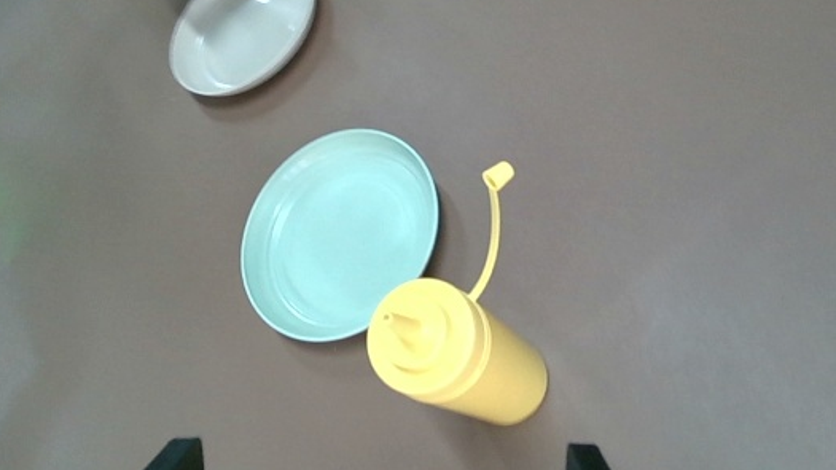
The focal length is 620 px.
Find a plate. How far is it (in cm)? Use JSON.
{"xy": [341, 227], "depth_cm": 56.2}
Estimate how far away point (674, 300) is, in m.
0.431
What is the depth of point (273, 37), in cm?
69.1
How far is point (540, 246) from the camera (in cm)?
48.6
